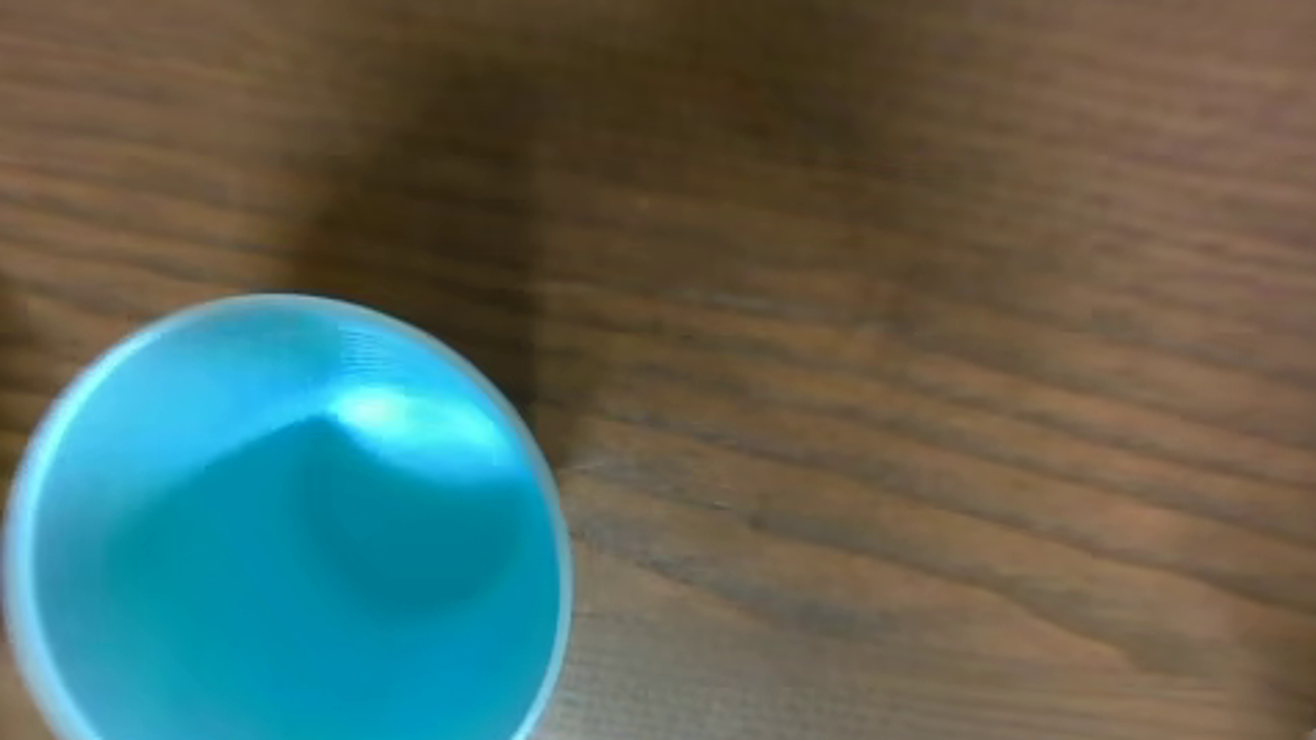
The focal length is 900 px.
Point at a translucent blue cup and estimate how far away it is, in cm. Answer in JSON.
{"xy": [286, 550], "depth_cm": 19.5}
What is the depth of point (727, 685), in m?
0.210
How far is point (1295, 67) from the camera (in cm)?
19.9
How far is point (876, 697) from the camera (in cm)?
20.8
